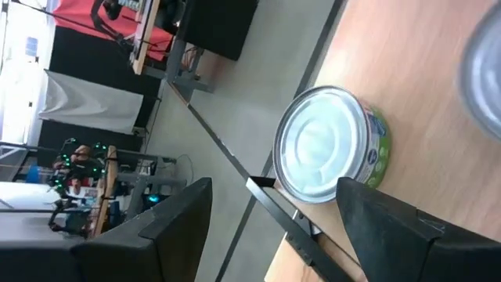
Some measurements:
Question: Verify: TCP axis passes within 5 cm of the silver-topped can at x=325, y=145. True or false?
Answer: true

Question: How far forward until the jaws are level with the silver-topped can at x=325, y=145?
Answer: 6 cm

